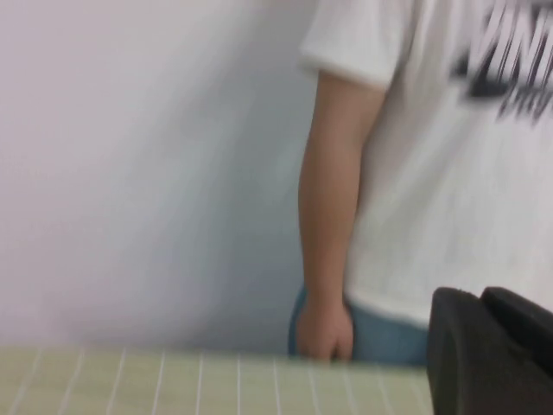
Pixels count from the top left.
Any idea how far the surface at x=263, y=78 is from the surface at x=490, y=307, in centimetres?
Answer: approx. 72.8 cm
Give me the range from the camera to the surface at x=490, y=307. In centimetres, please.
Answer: approx. 9.8 cm
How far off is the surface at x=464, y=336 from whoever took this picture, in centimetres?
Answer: approx. 8.6 cm
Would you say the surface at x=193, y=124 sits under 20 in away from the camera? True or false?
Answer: false
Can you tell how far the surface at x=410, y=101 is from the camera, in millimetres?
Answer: approx. 620 mm
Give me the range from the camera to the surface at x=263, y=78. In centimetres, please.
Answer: approx. 78.8 cm
